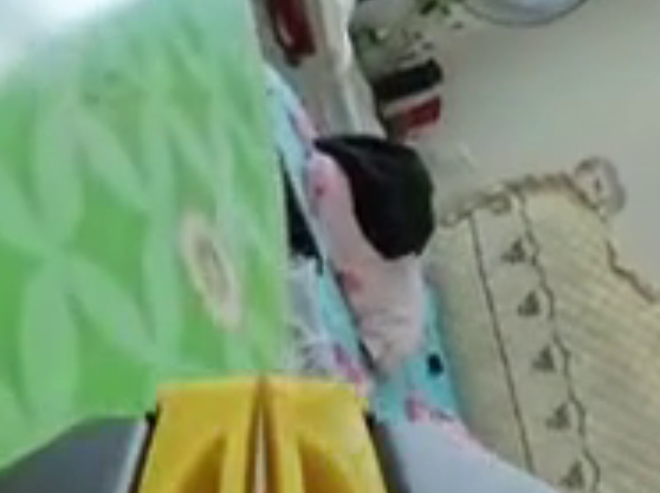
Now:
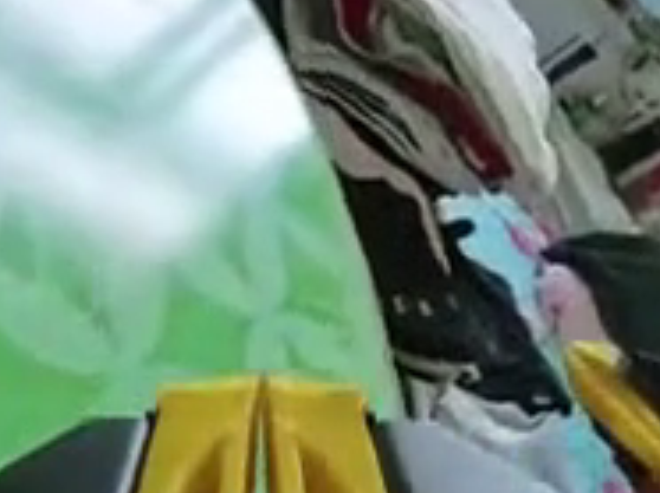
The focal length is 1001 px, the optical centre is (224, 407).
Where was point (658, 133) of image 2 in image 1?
[428, 74]
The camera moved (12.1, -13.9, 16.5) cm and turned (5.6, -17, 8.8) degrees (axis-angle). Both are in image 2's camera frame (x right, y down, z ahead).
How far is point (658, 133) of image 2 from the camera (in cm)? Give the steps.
Match in image 1: (428, 74)
Lens distortion: too large to triangulate
Depth by eye ≈ 274.8 cm
